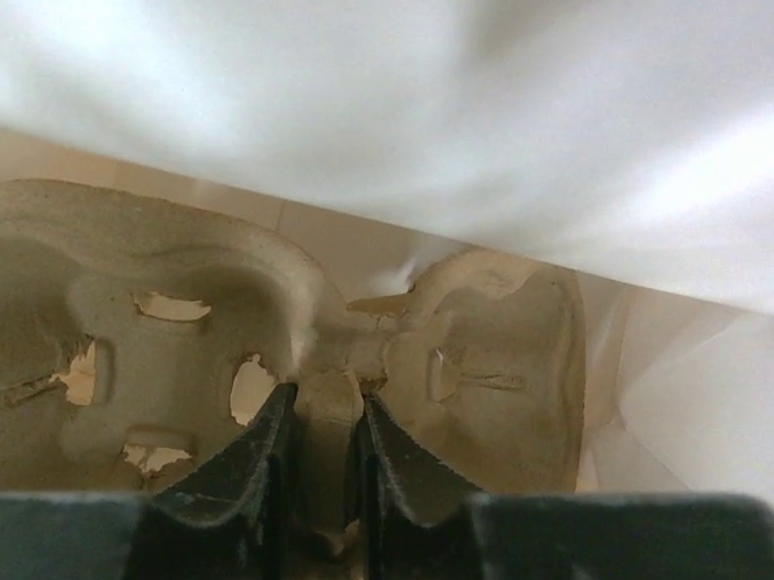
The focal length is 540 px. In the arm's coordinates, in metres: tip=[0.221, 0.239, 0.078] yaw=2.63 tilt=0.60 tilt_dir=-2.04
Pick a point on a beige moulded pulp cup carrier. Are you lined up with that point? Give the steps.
Beige moulded pulp cup carrier: at (105, 305)
Going straight down, the gripper lands at: (327, 393)
Offset right in the picture ≈ -0.059 m
Offset up in the picture ≈ 0.025 m
Picture right, in the arm's axes = (cos(yaw), sin(yaw)) = (cos(2.63), sin(2.63)) = (-0.872, 0.490)
Picture up, in the arm's axes = (-sin(yaw), cos(yaw)) = (-0.490, -0.872)
Move = offset right * picture right + offset up * picture up = -0.059 * (-0.872, 0.490) + 0.025 * (-0.490, -0.872) = (0.039, -0.051) m
Target = tip + move = (0.221, 0.239) + (0.039, -0.051) = (0.260, 0.188) m
Length of the move = sqrt(0.039^2 + (-0.051)^2) = 0.064 m
Lined up (within 0.02 m)? 0.064 >= 0.02, so no
